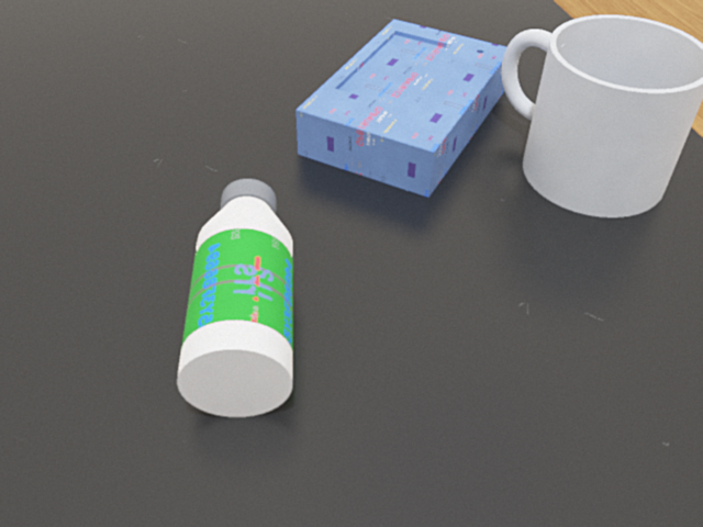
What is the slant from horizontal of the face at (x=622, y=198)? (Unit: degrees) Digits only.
90
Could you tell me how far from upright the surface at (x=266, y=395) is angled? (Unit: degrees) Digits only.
0
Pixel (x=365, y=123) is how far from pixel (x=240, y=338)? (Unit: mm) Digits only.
190
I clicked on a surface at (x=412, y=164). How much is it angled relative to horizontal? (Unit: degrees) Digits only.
90
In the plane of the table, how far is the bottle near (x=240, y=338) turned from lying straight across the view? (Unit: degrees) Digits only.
87
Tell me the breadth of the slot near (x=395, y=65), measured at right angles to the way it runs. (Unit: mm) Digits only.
44
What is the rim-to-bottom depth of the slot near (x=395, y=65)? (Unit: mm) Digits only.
4
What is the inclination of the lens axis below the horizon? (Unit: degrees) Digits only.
44
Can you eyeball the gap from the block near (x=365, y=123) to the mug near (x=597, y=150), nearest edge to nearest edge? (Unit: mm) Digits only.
8
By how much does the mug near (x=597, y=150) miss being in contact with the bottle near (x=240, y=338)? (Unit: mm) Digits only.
162
